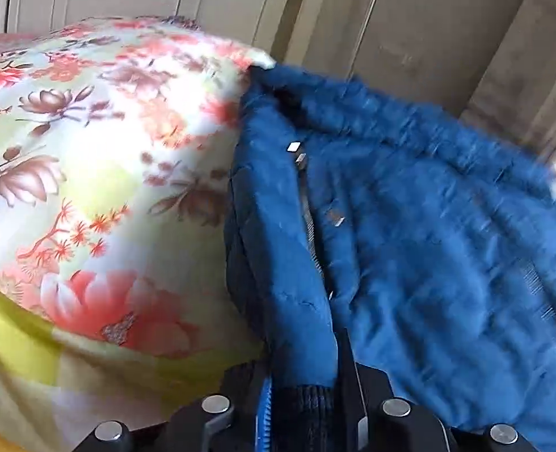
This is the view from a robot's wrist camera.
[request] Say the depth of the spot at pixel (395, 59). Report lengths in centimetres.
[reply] 119.7 centimetres
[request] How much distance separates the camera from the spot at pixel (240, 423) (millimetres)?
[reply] 73 millimetres
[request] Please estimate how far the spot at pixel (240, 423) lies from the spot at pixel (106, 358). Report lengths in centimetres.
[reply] 10.9 centimetres
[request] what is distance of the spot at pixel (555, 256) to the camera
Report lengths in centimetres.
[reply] 28.3 centimetres
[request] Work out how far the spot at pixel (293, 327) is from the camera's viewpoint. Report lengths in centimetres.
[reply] 11.2 centimetres
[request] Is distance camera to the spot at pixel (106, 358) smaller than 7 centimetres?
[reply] no
